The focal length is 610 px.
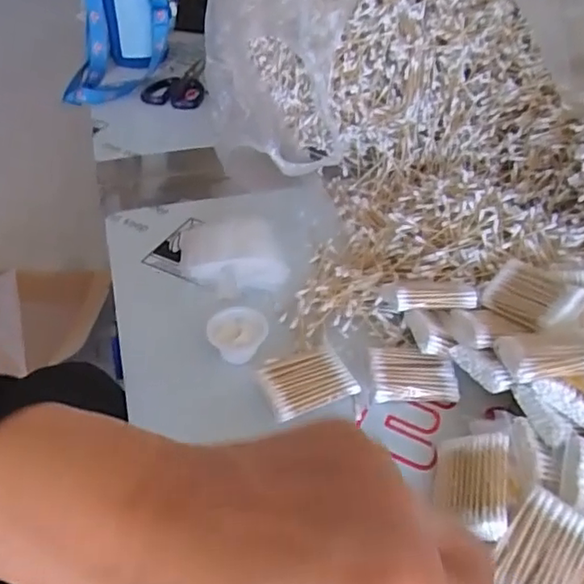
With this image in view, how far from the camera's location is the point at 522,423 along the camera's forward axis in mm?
481

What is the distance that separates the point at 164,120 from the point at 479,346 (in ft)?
1.896

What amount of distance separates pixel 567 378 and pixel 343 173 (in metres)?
0.398

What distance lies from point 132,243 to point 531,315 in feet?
1.373

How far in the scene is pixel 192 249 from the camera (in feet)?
2.180

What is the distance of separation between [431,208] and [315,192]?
16.1 cm

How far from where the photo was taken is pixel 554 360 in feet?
1.538

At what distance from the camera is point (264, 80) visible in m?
0.758

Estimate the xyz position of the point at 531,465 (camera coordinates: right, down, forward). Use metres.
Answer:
(0.178, 0.127, 0.460)

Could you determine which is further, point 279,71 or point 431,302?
point 279,71

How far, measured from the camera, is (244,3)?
2.406ft

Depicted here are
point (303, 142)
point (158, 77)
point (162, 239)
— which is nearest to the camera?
point (162, 239)

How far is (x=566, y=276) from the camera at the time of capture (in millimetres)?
540

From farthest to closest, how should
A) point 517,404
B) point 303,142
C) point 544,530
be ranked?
point 303,142 → point 517,404 → point 544,530

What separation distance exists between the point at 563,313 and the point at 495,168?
267 mm

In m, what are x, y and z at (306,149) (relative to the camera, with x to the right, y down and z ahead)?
(0.019, -0.184, 0.772)

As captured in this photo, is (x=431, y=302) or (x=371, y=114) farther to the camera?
(x=371, y=114)

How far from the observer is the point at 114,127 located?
85.5 centimetres

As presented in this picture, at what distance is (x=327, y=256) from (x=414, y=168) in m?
0.183

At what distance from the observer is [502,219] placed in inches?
24.10

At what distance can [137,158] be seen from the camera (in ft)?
2.670

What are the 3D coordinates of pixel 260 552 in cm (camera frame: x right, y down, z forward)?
(-0.8, 6.8, 16.8)

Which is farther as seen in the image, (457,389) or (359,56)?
(359,56)
